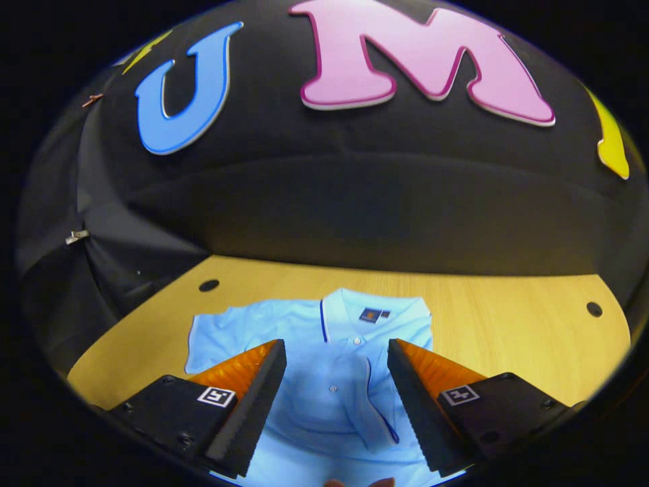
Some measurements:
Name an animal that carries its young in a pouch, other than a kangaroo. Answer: A wombat
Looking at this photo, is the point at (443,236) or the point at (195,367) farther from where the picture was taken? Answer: point at (443,236)
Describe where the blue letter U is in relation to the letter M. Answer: The blue U is to the left of the M on the black backdrop.
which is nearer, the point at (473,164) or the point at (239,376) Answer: point at (239,376)
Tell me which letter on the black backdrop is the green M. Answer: There's no green M; the M is pink.
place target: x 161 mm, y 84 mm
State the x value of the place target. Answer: 161 mm
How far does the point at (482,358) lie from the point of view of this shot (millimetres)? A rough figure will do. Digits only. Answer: 177
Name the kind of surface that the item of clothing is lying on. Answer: A light wooden table
